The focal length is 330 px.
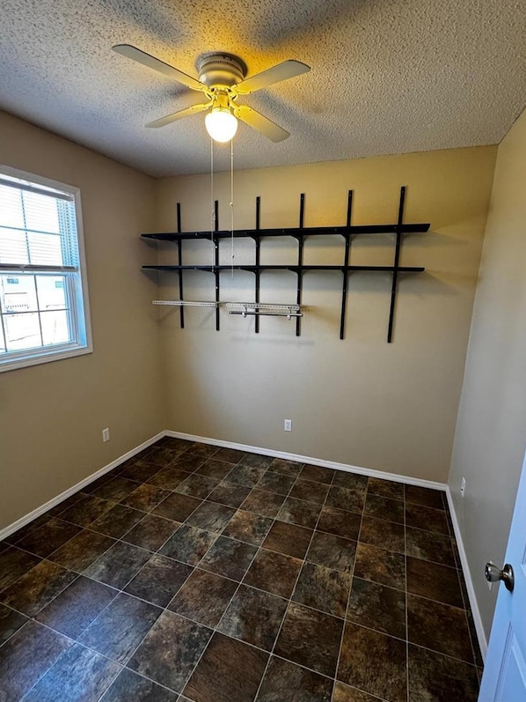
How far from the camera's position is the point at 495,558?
1.51 metres

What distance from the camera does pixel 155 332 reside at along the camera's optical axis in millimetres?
3500

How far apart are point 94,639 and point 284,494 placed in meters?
1.54

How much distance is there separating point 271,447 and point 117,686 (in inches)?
83.8

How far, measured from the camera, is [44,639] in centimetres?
158

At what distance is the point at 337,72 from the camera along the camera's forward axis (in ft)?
5.23

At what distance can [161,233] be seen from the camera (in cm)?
313

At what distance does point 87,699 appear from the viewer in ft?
4.39

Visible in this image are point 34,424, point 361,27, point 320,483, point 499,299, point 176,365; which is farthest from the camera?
point 176,365

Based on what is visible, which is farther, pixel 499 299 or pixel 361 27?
pixel 499 299

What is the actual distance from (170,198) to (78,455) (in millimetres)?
2537

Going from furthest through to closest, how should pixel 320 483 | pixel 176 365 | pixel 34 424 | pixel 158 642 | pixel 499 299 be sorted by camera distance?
pixel 176 365
pixel 320 483
pixel 34 424
pixel 499 299
pixel 158 642

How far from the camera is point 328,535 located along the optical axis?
2267mm

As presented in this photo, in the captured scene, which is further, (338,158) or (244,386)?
(244,386)

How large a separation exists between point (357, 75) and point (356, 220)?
1.19 m

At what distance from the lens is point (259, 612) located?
1.71 m

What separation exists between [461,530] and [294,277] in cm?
230

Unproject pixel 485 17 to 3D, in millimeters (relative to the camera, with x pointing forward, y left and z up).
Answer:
(1221, -827, 1235)

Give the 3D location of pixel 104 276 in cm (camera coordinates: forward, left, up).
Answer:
(287, 137, 65)

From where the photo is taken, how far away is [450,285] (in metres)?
2.55

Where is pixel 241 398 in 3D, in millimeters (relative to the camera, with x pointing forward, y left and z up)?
(3361, 220, -491)

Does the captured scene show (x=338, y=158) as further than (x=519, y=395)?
Yes

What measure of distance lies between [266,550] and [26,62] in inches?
116
